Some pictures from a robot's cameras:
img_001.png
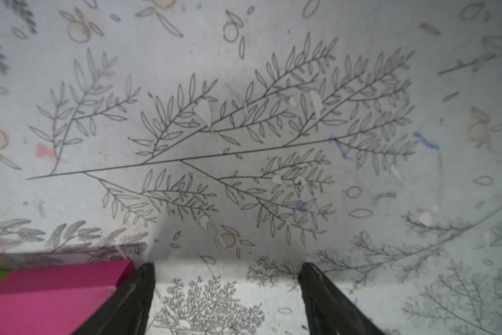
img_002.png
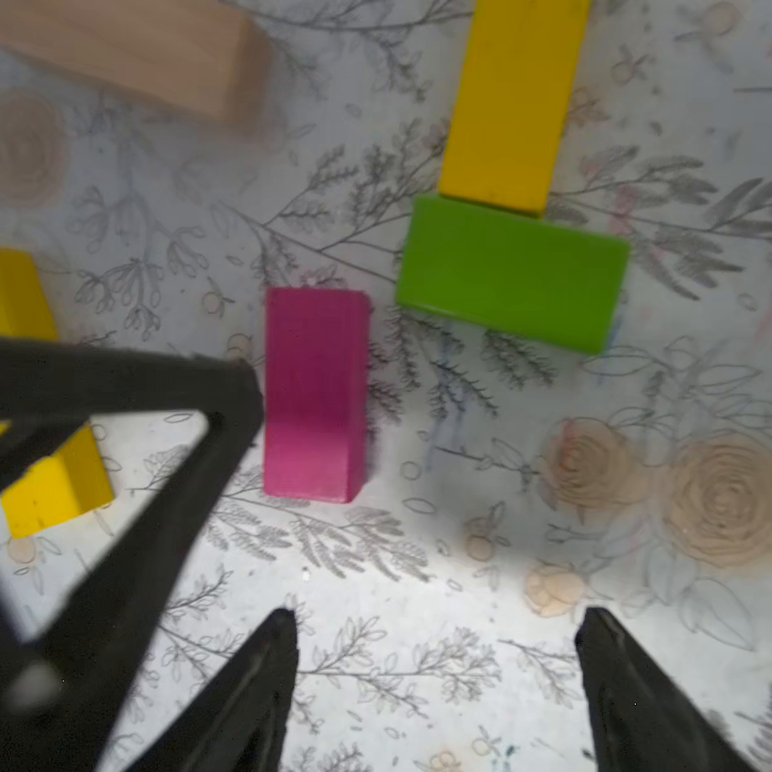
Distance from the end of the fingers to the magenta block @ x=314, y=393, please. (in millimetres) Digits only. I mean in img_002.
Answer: 70
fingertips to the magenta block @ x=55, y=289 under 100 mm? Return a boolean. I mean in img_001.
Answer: true
